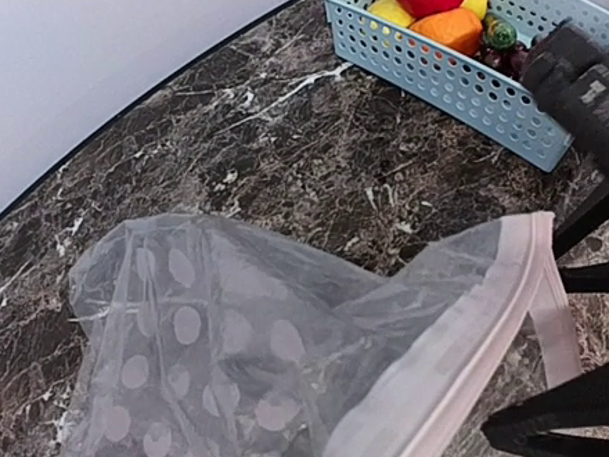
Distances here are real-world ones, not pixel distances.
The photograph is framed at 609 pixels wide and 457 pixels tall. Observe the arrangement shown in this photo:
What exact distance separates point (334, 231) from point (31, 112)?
1.126ft

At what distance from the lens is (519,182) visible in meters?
0.40

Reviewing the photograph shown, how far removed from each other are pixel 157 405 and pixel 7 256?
0.757ft

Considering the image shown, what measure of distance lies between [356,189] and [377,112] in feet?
0.32

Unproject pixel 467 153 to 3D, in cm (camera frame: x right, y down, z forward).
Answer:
(15.1, -7.1, 42.1)

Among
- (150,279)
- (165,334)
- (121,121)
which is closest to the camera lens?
(165,334)

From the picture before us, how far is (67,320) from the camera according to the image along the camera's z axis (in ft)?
1.22

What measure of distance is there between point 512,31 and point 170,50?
388 mm

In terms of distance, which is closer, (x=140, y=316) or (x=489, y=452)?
(x=489, y=452)

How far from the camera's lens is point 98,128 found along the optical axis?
51.5 centimetres

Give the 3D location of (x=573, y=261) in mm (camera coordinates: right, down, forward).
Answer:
(224, 25, 351)

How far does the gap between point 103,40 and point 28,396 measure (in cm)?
36.2

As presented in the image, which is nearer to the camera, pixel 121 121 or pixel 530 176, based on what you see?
pixel 530 176

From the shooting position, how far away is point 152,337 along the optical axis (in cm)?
35.9

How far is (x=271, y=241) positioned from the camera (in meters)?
0.39

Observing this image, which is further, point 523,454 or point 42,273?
point 42,273

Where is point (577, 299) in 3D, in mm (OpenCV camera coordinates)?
(218, 55, 333)

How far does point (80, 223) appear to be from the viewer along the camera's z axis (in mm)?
425

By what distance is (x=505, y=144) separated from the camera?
0.41 meters

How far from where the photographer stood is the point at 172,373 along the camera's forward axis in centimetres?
34.3

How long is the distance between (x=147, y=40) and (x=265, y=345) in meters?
0.37

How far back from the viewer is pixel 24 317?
14.83 inches

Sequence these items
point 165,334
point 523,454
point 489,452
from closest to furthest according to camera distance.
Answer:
1. point 523,454
2. point 489,452
3. point 165,334
